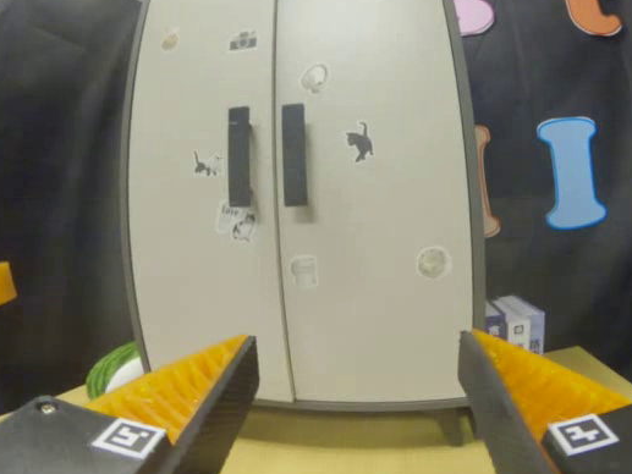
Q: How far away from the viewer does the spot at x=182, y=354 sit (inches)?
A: 22 inches.
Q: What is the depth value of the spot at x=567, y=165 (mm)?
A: 805 millimetres.
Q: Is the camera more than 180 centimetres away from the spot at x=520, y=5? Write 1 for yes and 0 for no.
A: 0
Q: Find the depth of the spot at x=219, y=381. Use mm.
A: 124 millimetres.
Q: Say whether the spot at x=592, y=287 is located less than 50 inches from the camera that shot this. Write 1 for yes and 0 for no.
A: 1
